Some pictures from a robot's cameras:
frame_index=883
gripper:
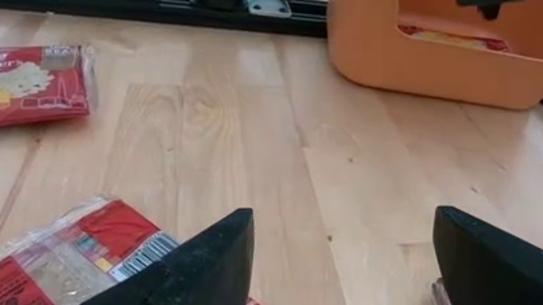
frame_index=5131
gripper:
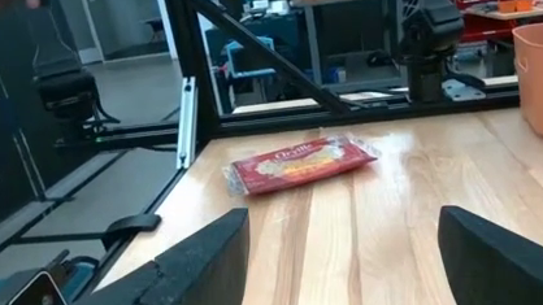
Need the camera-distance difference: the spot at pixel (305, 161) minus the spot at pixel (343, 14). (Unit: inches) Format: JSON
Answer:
{"answer_in": -100.4}
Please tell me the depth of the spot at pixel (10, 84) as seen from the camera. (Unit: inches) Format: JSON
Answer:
{"answer_in": 101.7}
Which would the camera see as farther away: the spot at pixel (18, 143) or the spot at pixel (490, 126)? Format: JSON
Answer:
{"answer": "spot at pixel (18, 143)"}
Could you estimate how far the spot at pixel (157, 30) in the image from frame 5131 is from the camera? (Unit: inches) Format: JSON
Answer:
{"answer_in": 184.6}
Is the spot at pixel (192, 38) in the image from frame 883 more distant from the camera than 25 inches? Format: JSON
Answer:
{"answer": false}
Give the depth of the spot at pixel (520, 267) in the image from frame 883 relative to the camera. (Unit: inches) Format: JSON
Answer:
{"answer_in": 2.7}
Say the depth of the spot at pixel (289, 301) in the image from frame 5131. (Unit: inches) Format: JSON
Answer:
{"answer_in": 12.3}
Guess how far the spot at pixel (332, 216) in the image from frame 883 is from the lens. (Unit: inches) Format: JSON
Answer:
{"answer_in": 10.9}
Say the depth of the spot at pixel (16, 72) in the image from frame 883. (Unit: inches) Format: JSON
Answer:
{"answer_in": 12.8}
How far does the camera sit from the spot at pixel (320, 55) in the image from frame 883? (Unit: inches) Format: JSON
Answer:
{"answer_in": 18.1}
